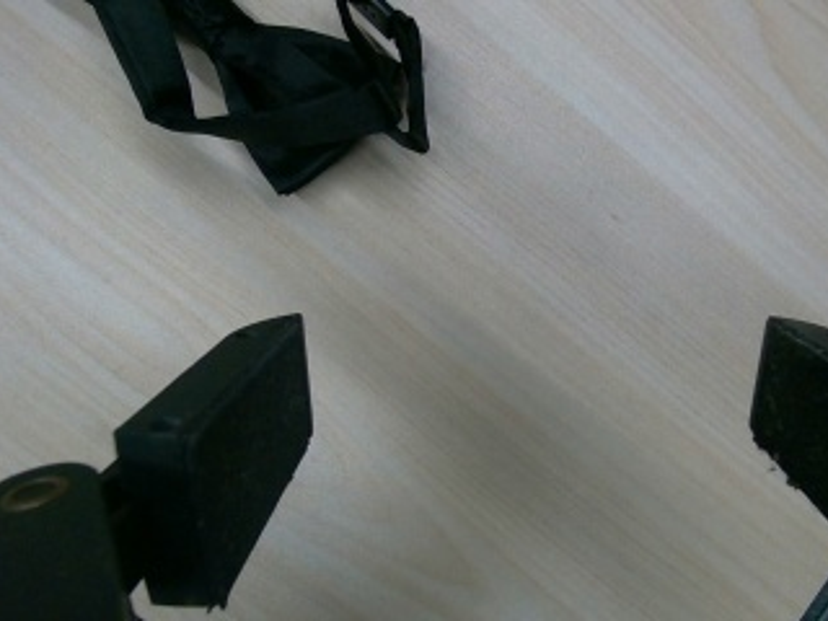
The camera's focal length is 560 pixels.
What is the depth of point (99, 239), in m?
0.15
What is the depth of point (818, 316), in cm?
17.4
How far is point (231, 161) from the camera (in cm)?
15.8
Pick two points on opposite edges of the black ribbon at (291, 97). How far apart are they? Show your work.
Real span ≈ 6.8 cm
Edges: (138, 97), (423, 97)
Span in the image = 423 - 138 = 285 px
